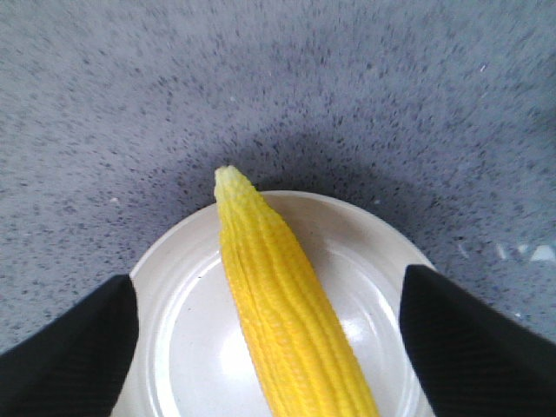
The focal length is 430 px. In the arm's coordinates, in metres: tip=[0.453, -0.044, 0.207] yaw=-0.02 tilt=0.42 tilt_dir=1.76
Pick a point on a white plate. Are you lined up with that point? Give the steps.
White plate: pixel (192, 368)
Spot straight below the gripper: (280, 258)
Error right in the picture ≈ -0.051 m
Error up in the picture ≈ -0.069 m
Picture right, in the arm's axes = (cos(yaw), sin(yaw)) = (cos(-0.02), sin(-0.02)) = (1.000, -0.020)
Picture up, in the arm's axes = (-sin(yaw), cos(yaw)) = (0.020, 1.000)
Move = error right × picture right + error up × picture up = -0.051 × (1.000, -0.020) + (-0.069) × (0.020, 1.000) = (-0.052, -0.068) m
Goal = tip + move = (0.453, -0.044) + (-0.052, -0.068) = (0.401, -0.112) m
Distance to move = √((-0.052)² + (-0.068)²) = 0.086 m
Lined up (within 0.02 m)? 0.086 ≥ 0.02, so no
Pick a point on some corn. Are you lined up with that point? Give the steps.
Corn: pixel (309, 373)
Spot straight below the gripper: (280, 258)
Error right in the picture ≈ 0.014 m
Error up in the picture ≈ -0.052 m
Picture right, in the arm's axes = (cos(yaw), sin(yaw)) = (cos(-0.02), sin(-0.02)) = (1.000, -0.020)
Picture up, in the arm's axes = (-sin(yaw), cos(yaw)) = (0.020, 1.000)
Move = error right × picture right + error up × picture up = 0.014 × (1.000, -0.020) + (-0.052) × (0.020, 1.000) = (0.013, -0.052) m
Goal = tip + move = (0.453, -0.044) + (0.013, -0.052) = (0.466, -0.096) m
Distance to move = √(0.013² + (-0.052)²) = 0.054 m
Lined up (within 0.02 m)? 0.054 ≥ 0.02, so no
